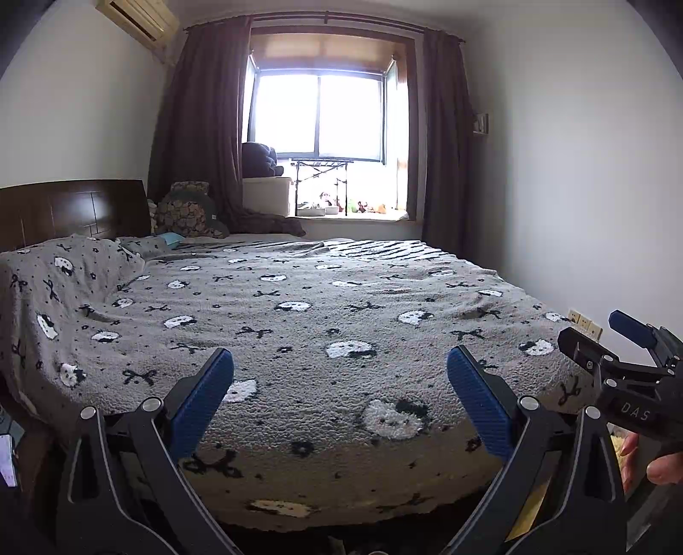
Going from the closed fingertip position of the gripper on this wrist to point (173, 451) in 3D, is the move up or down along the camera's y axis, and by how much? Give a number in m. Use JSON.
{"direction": "down", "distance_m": 0.020}

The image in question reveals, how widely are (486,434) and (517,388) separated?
1.267ft

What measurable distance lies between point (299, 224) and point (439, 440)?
70.15 inches

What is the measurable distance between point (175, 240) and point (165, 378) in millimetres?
1277

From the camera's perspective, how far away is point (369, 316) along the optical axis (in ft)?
2.065

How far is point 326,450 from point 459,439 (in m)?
0.186

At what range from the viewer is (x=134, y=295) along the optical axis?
2.269ft

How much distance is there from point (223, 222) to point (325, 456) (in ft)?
6.000

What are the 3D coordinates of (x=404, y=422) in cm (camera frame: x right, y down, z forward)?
(8.6, 20.4, 31.3)

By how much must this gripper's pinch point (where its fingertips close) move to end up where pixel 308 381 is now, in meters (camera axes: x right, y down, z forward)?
(-0.053, 0.137, 0.265)

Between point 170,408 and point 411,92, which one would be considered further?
point 411,92

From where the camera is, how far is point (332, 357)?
46.2 cm

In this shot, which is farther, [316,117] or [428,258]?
[316,117]

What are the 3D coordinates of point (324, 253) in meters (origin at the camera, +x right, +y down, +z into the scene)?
(-0.085, -0.101, 1.252)

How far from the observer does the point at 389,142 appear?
238.0 centimetres

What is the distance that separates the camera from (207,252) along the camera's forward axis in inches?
50.76

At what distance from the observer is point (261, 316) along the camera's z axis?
633mm

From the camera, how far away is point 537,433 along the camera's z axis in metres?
0.049

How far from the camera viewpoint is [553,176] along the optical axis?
3.675ft

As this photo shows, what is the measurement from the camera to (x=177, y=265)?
100.8 centimetres

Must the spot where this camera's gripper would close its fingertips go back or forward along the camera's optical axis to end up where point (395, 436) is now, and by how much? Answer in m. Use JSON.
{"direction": "forward", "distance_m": 0.165}

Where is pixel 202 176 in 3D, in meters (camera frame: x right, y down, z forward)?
(-1.038, -0.733, 1.663)

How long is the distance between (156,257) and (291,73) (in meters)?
2.377

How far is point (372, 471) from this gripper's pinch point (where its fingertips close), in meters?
0.265

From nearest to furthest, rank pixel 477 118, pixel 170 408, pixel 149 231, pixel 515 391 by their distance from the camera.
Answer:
pixel 170 408 < pixel 515 391 < pixel 149 231 < pixel 477 118

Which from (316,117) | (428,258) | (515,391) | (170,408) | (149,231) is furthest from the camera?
(316,117)

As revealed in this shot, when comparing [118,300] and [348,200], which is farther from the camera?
[348,200]
